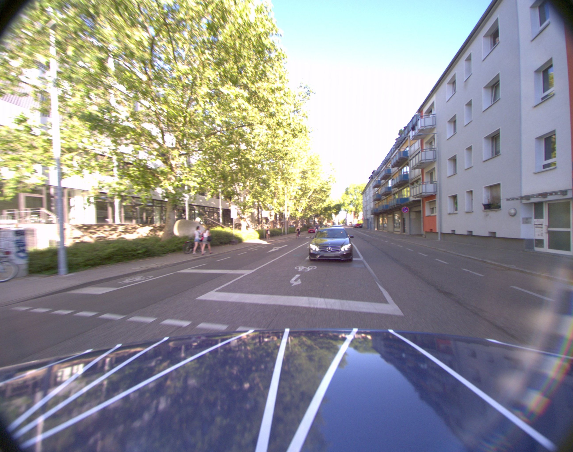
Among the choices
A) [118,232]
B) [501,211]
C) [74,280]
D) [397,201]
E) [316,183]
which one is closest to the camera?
[74,280]

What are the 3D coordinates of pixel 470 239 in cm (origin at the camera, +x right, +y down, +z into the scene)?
(1162, 74, 1280)

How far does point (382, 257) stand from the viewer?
10.2 m

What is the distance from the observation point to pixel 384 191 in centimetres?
3263

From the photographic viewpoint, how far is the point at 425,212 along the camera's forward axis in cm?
1913

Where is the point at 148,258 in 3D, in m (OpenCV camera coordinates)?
(-7.19, 1.59, 10.41)

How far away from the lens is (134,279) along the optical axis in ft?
24.8

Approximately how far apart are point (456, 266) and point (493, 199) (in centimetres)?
616

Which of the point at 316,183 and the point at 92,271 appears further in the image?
the point at 316,183

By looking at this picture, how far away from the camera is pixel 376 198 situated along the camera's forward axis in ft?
129

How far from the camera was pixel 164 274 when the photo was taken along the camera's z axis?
8.02 m

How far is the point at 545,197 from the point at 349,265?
8.10 m

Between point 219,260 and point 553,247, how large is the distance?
49.9 feet

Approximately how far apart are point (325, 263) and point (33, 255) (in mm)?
11400

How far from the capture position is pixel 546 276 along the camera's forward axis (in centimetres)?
593

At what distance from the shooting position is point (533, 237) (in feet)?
29.1

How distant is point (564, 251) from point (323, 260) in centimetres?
921

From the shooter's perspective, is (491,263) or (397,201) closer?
(491,263)

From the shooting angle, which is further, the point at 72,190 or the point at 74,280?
the point at 72,190

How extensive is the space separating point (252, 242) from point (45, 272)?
14.6 metres

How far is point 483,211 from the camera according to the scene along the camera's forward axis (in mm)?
11371

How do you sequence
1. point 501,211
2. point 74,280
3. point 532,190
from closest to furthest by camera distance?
point 74,280, point 532,190, point 501,211

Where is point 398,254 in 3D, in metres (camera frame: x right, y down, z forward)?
(6.24, 1.45, 11.32)
